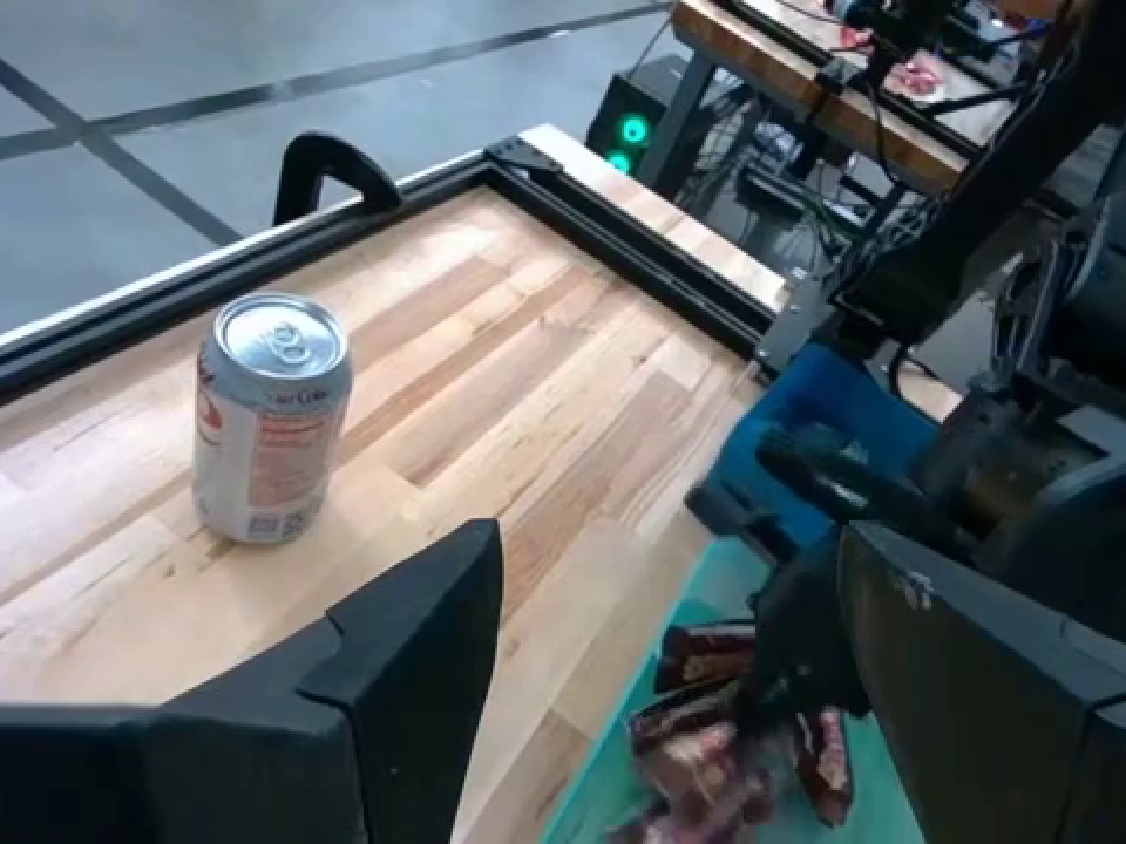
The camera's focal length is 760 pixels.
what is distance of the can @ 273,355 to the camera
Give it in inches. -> Roughly 12.8 in from the viewpoint.
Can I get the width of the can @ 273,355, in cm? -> Best guess: 6.2 cm.
